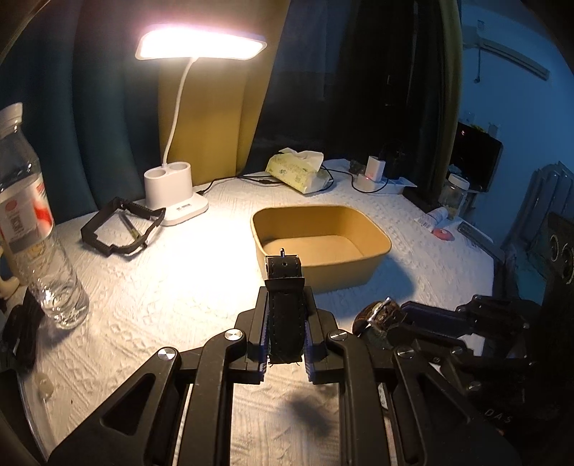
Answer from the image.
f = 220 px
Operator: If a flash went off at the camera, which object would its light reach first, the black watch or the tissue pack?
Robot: The black watch
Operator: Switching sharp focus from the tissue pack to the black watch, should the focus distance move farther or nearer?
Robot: Nearer
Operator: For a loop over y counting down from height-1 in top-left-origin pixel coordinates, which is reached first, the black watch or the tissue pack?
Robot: The black watch
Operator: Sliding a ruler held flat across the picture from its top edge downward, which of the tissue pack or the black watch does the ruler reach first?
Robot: The tissue pack
